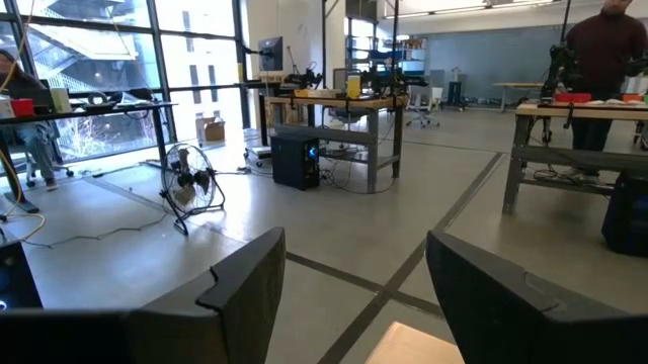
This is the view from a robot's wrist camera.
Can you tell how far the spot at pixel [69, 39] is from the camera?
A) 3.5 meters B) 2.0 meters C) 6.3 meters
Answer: A
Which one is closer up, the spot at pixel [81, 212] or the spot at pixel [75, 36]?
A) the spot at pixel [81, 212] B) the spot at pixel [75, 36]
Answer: A
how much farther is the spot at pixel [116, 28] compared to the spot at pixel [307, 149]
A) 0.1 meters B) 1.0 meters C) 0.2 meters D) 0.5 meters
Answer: B
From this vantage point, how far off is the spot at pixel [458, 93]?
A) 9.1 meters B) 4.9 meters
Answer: B
